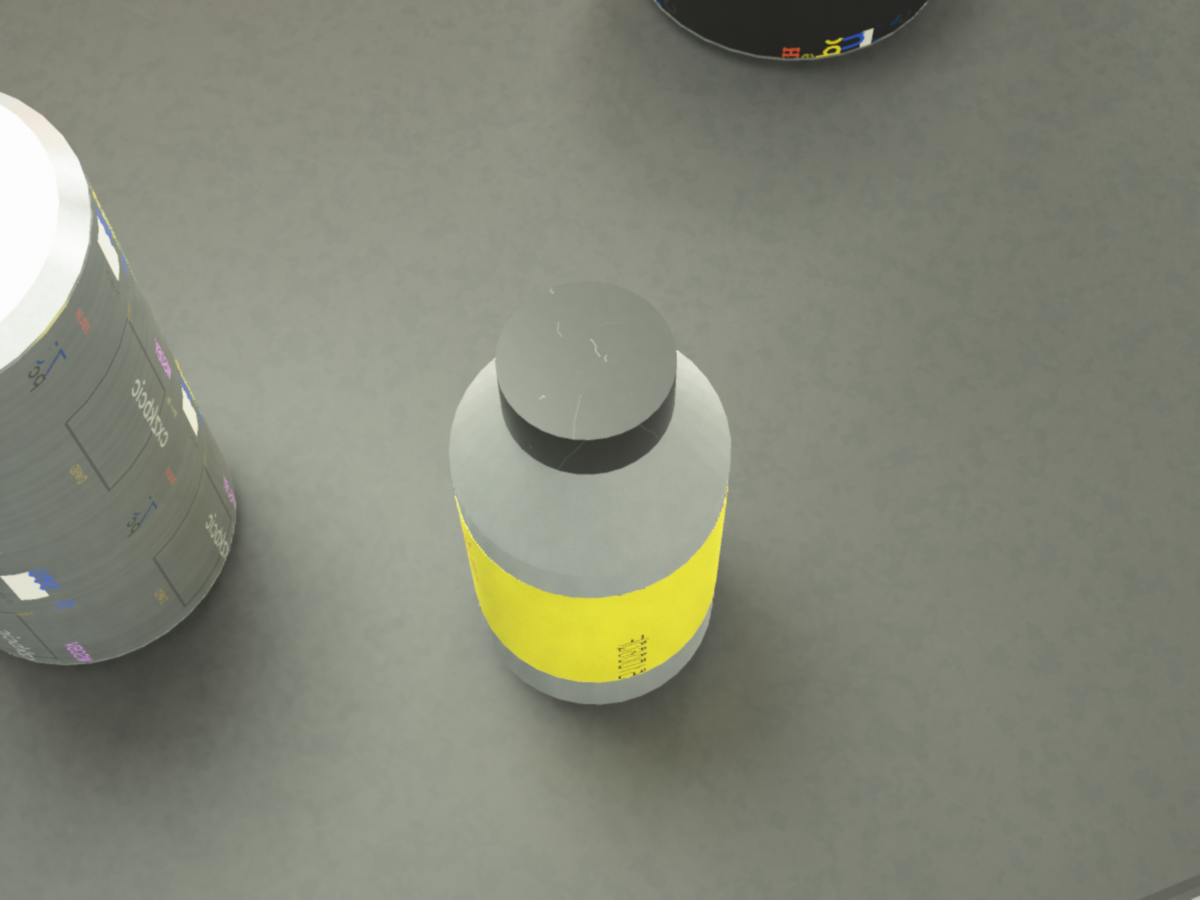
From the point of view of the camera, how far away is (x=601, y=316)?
28.0 centimetres

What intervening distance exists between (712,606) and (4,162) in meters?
0.17

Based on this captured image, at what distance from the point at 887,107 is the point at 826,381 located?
0.08 m

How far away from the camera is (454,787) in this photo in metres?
0.35

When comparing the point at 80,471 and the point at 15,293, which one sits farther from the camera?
the point at 80,471

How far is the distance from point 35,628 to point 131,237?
11.5 cm

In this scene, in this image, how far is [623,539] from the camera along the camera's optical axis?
290 mm

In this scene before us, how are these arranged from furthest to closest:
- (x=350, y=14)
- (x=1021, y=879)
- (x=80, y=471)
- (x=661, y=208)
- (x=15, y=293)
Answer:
(x=350, y=14), (x=661, y=208), (x=1021, y=879), (x=80, y=471), (x=15, y=293)

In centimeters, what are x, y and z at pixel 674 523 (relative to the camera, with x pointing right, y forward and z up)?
(1.3, 29.3, -1.3)

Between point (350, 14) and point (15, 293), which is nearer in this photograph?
point (15, 293)

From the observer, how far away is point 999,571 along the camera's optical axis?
1.217 feet

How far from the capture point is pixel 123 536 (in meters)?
0.32

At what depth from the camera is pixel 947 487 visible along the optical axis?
38.0cm

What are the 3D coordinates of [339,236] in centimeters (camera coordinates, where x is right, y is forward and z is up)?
(-6.4, 41.3, 5.2)

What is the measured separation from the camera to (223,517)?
364mm

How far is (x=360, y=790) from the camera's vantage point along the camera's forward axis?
1.152ft

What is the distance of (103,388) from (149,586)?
6.7 centimetres
